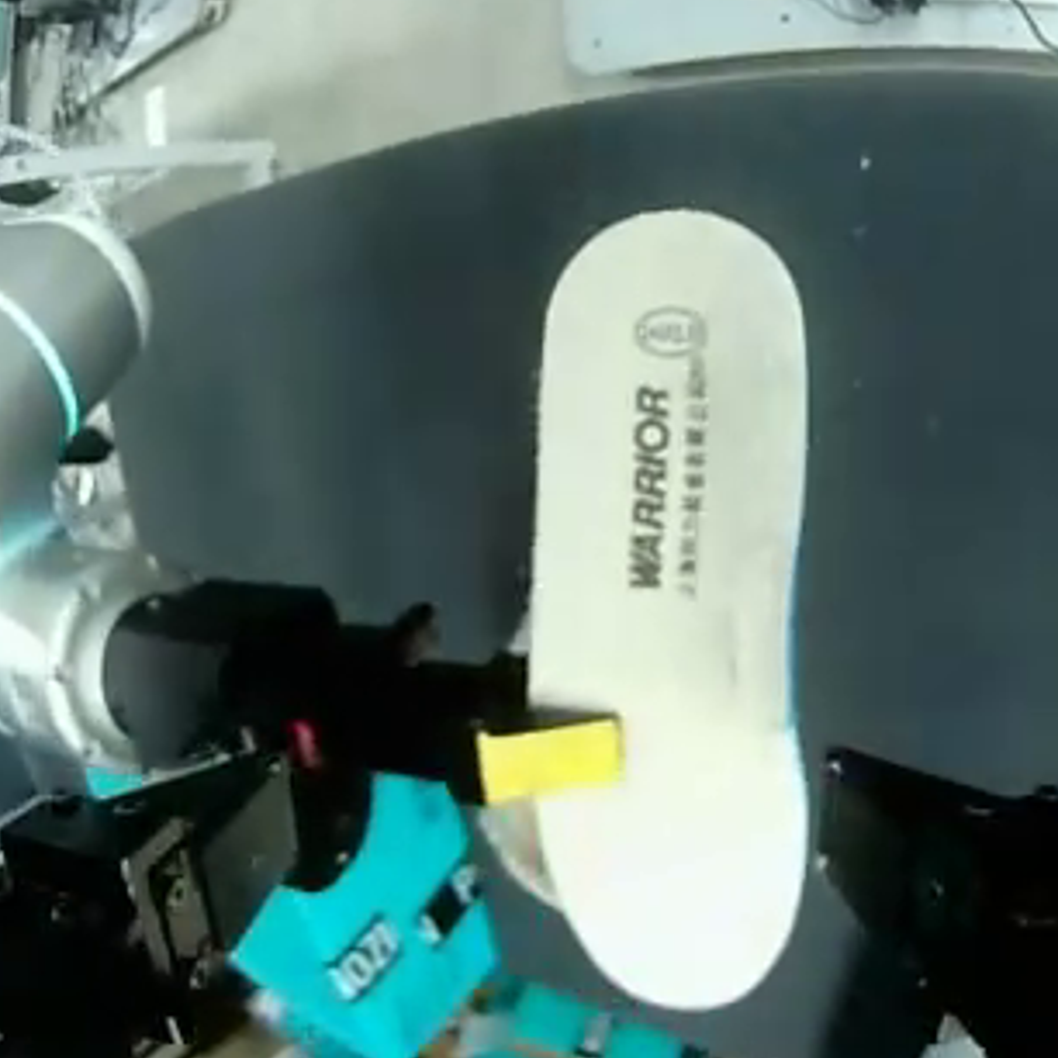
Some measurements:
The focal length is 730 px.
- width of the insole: 7 cm
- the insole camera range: 18 cm
